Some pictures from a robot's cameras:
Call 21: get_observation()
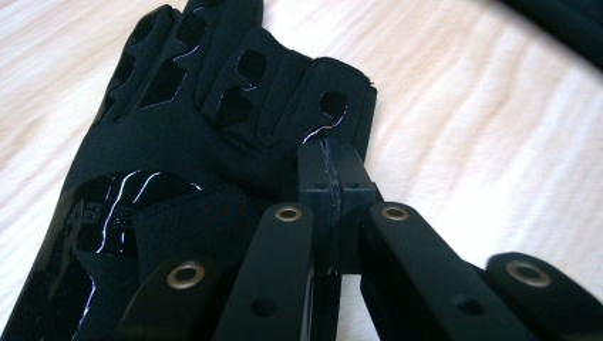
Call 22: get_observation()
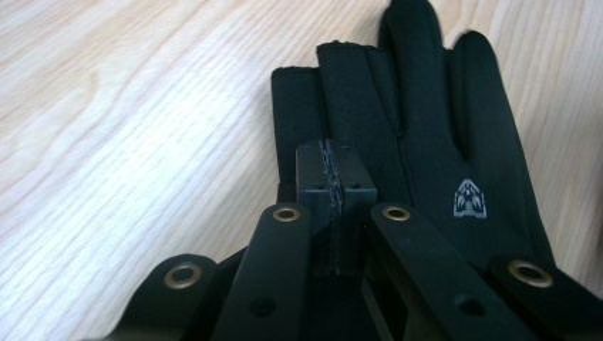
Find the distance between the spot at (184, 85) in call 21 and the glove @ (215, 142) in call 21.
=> 23 millimetres
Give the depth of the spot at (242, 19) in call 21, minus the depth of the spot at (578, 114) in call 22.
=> -52 millimetres
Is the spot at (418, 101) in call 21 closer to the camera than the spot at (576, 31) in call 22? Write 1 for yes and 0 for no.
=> 1
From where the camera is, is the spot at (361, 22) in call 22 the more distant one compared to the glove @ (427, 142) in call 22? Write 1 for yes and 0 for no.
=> 1
